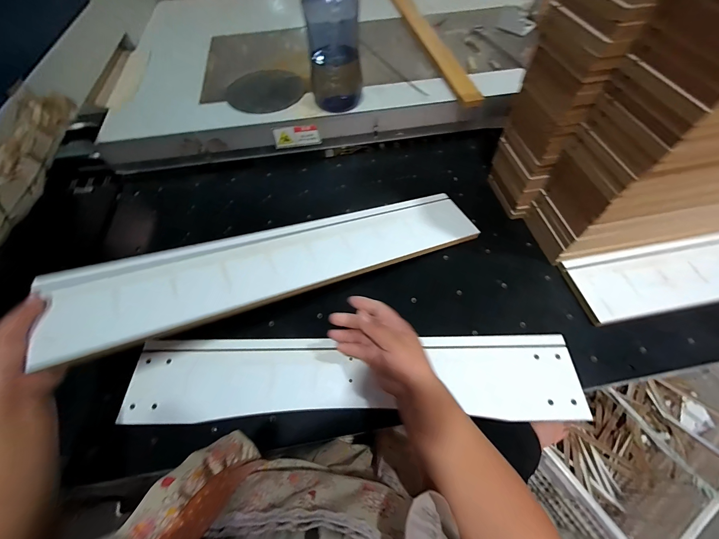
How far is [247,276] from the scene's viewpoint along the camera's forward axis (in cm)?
43.7

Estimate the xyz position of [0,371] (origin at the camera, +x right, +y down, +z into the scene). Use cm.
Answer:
(-36.3, 10.4, 30.7)

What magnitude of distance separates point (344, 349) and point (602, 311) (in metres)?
0.43

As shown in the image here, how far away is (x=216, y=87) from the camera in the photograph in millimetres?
736

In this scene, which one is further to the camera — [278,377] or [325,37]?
[325,37]

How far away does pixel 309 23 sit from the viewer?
0.55 meters

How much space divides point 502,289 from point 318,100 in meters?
0.54

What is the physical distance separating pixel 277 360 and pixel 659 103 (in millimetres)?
585

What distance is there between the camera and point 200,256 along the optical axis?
43.9cm

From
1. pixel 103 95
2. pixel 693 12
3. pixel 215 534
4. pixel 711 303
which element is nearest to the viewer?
pixel 215 534

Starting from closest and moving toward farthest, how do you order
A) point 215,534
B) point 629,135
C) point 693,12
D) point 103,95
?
point 215,534 < point 693,12 < point 629,135 < point 103,95

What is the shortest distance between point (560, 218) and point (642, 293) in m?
0.18

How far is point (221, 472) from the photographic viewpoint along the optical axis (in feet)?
0.91

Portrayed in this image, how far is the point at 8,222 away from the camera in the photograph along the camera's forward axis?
18.03 inches

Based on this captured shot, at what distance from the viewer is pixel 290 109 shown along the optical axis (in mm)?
657

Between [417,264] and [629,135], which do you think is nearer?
[629,135]

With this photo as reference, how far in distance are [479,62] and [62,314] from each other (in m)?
0.93

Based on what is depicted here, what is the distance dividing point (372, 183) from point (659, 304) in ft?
1.84

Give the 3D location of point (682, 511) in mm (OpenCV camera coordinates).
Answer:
(886, 666, 833)

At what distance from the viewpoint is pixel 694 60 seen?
0.965 ft

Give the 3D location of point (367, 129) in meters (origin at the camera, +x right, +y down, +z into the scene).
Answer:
(0.017, -0.313, 0.681)

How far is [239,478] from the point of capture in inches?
10.88

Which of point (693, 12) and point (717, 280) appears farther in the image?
point (717, 280)
